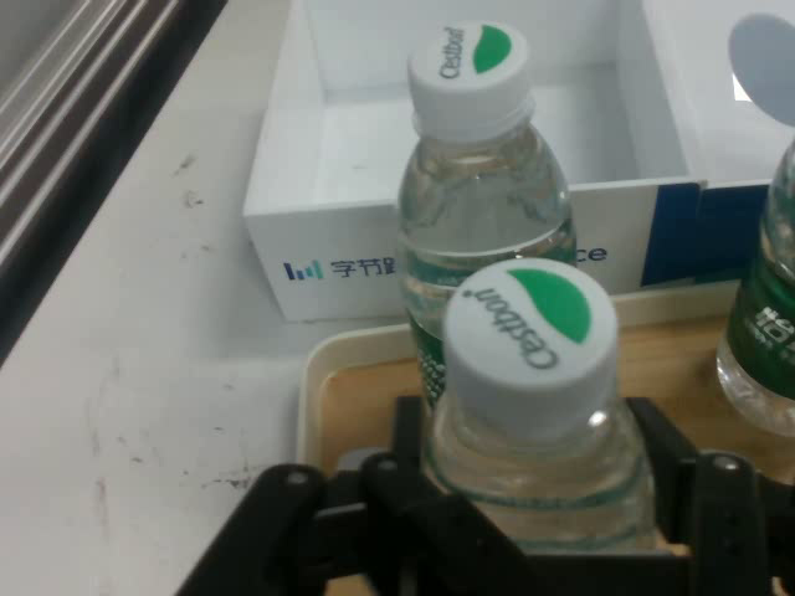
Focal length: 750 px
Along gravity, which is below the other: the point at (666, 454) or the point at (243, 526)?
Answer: The point at (666, 454).
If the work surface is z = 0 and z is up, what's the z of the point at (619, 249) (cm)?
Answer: 4.1 cm.
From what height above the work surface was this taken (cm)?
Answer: 30.2 cm.
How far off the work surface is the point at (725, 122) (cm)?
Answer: 7.3 cm.
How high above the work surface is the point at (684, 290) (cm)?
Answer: 1.9 cm.
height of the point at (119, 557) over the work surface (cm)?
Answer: 0.0 cm.
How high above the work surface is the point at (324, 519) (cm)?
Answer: 18.1 cm.
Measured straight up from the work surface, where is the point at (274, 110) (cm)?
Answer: 7.7 cm.
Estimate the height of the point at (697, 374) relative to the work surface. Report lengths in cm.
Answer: 0.0 cm.
